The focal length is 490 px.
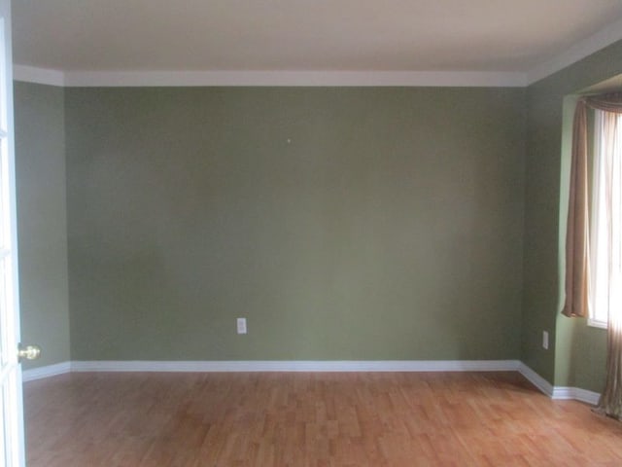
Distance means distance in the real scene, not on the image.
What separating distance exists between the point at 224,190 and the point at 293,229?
656 millimetres

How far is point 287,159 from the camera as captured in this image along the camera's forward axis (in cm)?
397

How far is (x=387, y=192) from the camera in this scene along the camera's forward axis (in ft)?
13.1

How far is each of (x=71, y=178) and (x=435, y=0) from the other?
10.2 feet

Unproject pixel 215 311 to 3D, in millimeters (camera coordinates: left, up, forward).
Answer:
(797, -652, 4051)

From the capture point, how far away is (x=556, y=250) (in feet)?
11.5

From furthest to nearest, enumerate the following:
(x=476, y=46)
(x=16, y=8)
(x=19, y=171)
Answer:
(x=19, y=171) → (x=476, y=46) → (x=16, y=8)

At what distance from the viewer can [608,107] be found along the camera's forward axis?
10.4ft

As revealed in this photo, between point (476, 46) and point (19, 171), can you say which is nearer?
point (476, 46)

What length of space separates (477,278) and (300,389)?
5.58ft

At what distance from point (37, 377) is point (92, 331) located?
53 cm

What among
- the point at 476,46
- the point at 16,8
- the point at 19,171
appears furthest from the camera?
the point at 19,171

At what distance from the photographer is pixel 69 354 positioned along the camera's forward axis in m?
4.07

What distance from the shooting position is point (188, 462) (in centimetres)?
269

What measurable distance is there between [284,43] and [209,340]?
2.40 metres

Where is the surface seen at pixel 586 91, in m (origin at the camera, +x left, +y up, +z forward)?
(-1.84, 0.94, 3.24)

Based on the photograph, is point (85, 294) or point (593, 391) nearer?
point (593, 391)

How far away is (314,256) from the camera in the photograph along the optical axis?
4020 millimetres

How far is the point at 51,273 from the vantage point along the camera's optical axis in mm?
3971

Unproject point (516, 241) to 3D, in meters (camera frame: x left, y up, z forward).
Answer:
(-1.70, -0.07, 4.01)

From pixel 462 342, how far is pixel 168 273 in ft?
8.23

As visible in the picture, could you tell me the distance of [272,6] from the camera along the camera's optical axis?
8.32 feet
